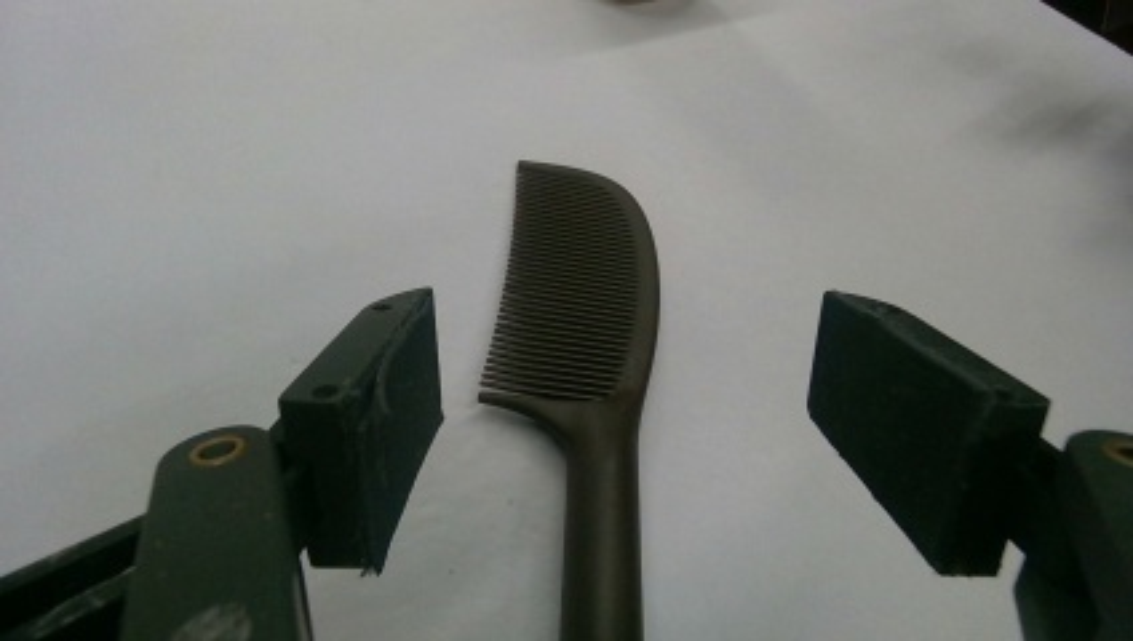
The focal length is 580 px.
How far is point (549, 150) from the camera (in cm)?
23.0
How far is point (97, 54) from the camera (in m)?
0.200
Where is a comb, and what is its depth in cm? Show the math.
Position in the image: (567, 367)
Edge pixels: (479, 397), (639, 406)
Apparent size = sqrt((639 - 479)^2 + (406 - 397)^2) = 160 px
Real size: about 4.5 cm
Distance from the camera = focal length * real size / apparent size = 580 * 4.5 / 160 = 16.3 cm
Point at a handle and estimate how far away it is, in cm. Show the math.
Position in the image: (602, 524)
Edge pixels: (565, 539), (637, 539)
Apparent size = 637 - 565 = 72 px
Real size: about 1.7 cm
Distance from the camera = focal length * real size / apparent size = 580 * 1.7 / 72 = 13.7 cm
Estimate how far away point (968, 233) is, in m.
0.270
